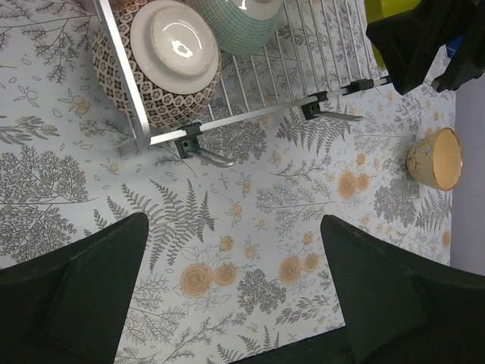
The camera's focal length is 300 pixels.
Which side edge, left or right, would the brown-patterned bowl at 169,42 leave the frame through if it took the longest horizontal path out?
right
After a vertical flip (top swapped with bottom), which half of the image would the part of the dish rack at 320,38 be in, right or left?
right
